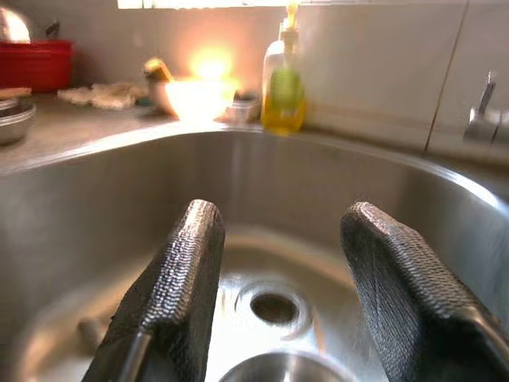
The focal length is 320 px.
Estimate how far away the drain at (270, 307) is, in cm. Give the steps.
True size ≈ 6.5 cm
Opposite edges: (251, 305), (298, 312)
Apparent size = √((298 − 251)² + (312 − 305)²) = 48 px
Distance from the camera = focal length × true size / apparent size = 320 × 6.5 / 48 = 43.3 cm
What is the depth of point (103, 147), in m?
0.39
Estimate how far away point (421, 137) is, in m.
0.45
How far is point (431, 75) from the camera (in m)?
0.42
